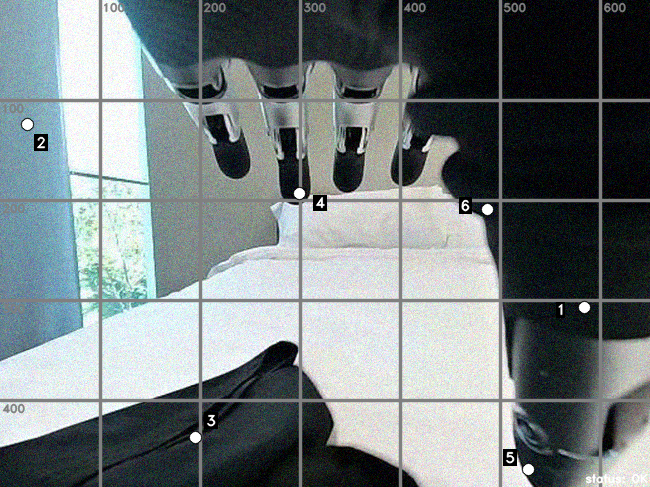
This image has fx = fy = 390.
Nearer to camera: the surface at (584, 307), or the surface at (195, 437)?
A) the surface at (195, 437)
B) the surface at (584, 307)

B

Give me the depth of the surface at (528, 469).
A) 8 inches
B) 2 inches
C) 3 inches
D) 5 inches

C

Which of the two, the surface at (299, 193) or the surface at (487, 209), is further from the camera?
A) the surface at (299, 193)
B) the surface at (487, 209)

A

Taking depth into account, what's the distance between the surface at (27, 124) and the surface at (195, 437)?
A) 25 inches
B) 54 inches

B

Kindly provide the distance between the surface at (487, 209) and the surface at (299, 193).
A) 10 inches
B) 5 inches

B

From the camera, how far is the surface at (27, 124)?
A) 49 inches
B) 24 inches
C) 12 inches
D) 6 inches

A

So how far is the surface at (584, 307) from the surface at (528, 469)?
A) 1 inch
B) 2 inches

B

